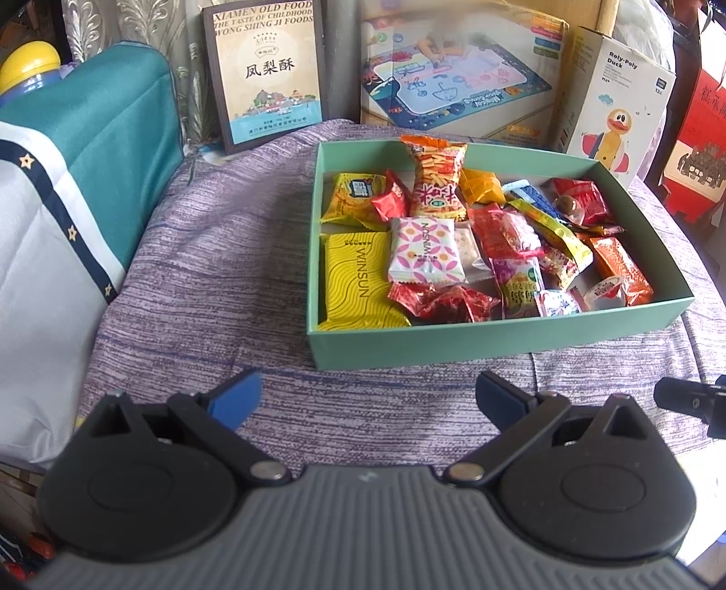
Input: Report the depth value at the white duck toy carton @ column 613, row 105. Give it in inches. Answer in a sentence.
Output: Along the camera's viewing axis, the white duck toy carton @ column 613, row 105 is 12.9 inches out.
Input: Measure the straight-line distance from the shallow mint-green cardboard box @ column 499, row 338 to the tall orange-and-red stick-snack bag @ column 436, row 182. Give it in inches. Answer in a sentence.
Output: The Euclidean distance from the shallow mint-green cardboard box to the tall orange-and-red stick-snack bag measures 6.4 inches.
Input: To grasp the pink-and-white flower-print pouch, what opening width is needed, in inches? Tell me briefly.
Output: For the pink-and-white flower-print pouch, the width is 2.3 inches.
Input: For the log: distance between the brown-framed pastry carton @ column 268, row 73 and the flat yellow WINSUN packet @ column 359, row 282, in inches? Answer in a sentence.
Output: Between the brown-framed pastry carton @ column 268, row 73 and the flat yellow WINSUN packet, the distance is 13.6 inches.
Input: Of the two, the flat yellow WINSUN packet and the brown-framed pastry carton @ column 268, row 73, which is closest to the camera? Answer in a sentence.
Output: Of the flat yellow WINSUN packet and the brown-framed pastry carton @ column 268, row 73, nearest the camera position is the flat yellow WINSUN packet.
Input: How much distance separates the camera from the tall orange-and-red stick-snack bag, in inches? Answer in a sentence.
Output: In camera coordinates, the tall orange-and-red stick-snack bag has a depth of 12.1 inches.
